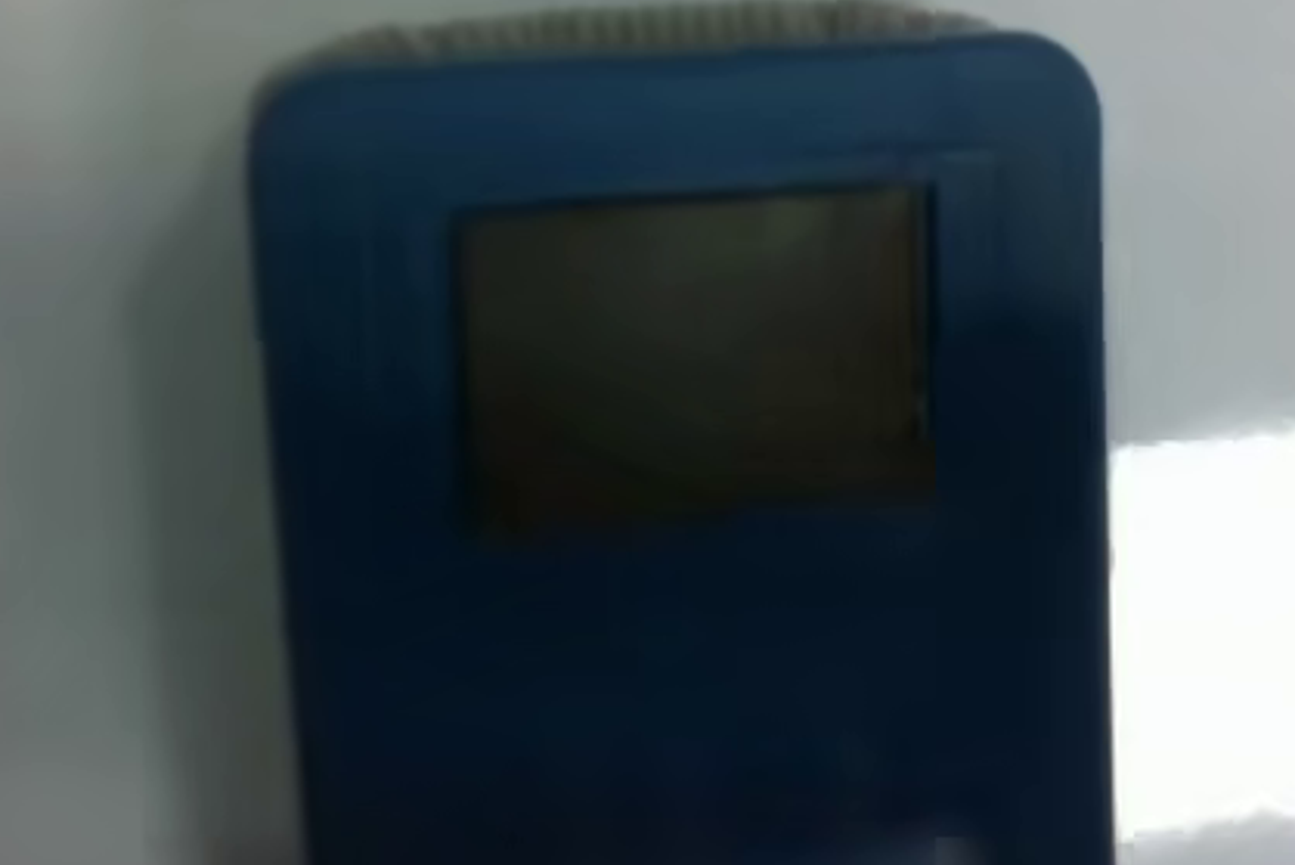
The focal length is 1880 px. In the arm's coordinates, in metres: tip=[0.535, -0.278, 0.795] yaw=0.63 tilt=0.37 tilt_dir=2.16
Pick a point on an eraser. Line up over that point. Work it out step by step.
Eraser: pixel (680, 541)
Where the gripper would land: (582, 755)
Offset right in the image ≈ 0.006 m
Offset up in the image ≈ 0.014 m
Image right, in the arm's axes = (cos(yaw), sin(yaw)) = (cos(0.63), sin(0.63)) = (0.808, 0.589)
Image up, in the arm's axes = (-sin(yaw), cos(yaw)) = (-0.589, 0.808)
Move = offset right * image right + offset up * image up = 0.006 * (0.808, 0.589) + 0.014 * (-0.589, 0.808) = (-0.003, 0.015) m
Target = tip + move = (0.535, -0.278) + (-0.003, 0.015) = (0.532, -0.263) m
Distance to move = sqrt((-0.003)^2 + 0.015^2) = 0.015 m
Lined up before moving (within 0.02 m)? 0.015 < 0.02, so yes
